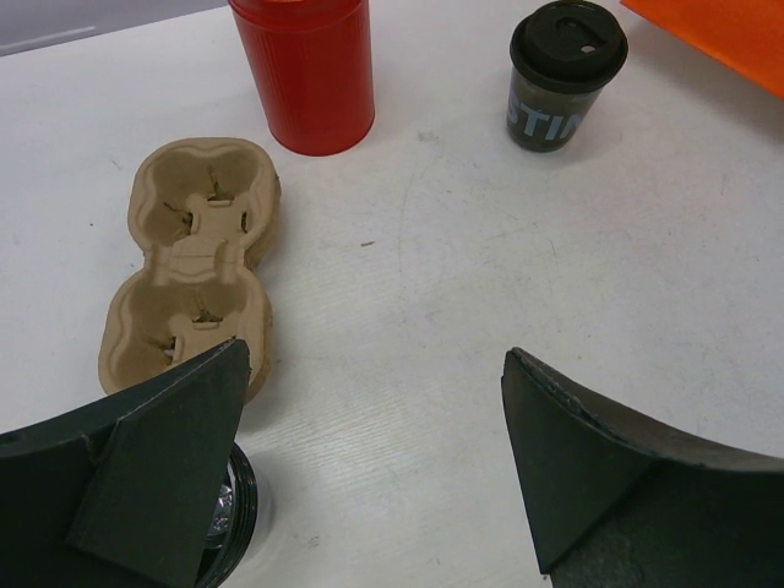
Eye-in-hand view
In photo terms, if a rope tied to the cup carrier is pulled rightwards, does the cup carrier move away from the centre or toward the centre? Answer: toward the centre
In a left-right flipped copy of this image, is the gripper to the right or left of the red cup? Answer: left
From the camera's view, which way should the gripper move to reach the red cup: left or right? Answer: left
